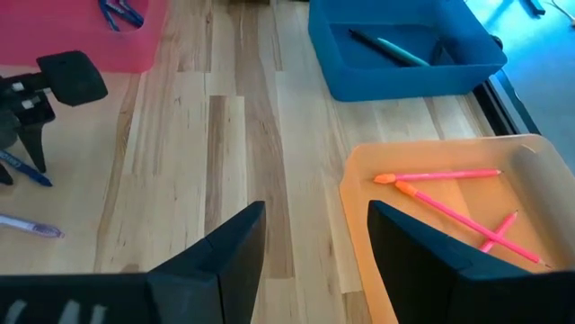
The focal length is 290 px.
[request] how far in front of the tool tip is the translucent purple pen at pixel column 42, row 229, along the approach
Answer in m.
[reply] around 0.130 metres
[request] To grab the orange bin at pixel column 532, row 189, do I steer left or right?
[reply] right
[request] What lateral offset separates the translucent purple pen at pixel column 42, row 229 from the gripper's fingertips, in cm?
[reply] left by 24.2 centimetres
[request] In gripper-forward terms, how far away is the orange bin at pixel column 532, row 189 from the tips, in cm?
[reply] around 23.4 centimetres
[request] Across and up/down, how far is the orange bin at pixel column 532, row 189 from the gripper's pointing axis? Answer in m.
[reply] right by 0.291 metres, then down by 0.104 metres
